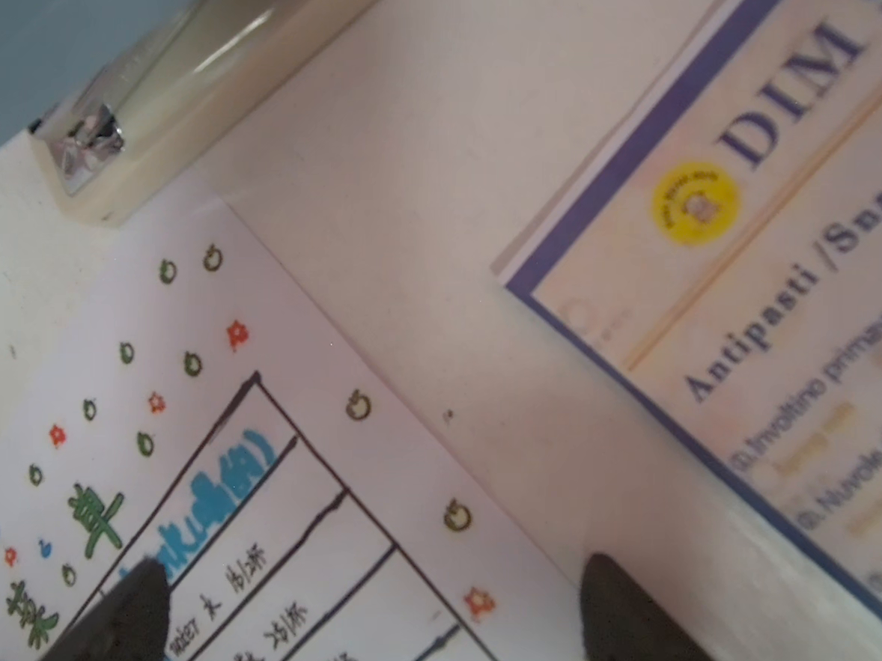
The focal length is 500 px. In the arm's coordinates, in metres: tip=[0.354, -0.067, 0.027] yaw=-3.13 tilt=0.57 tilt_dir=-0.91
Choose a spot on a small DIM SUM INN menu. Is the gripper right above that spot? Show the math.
Small DIM SUM INN menu: at (828, 254)
Going straight down, the gripper lands at: (406, 546)
Gap right in the picture ≈ 0.072 m
Gap up in the picture ≈ 0.058 m
Picture right, in the arm's axes = (cos(yaw), sin(yaw)) = (cos(-3.13), sin(-3.13)) = (-1.000, -0.012)
Picture up, in the arm's axes = (-sin(yaw), cos(yaw)) = (0.012, -1.000)
Move = gap right × picture right + gap up × picture up = 0.072 × (-1.000, -0.012) + 0.058 × (0.012, -1.000) = (-0.071, -0.059) m
New position = tip + move = (0.354, -0.067) + (-0.071, -0.059) = (0.283, -0.126) m
Length of the move = √((-0.071)² + (-0.059)²) = 0.092 m
Lined up (within 0.02 m)? 0.092 ≥ 0.02, so no
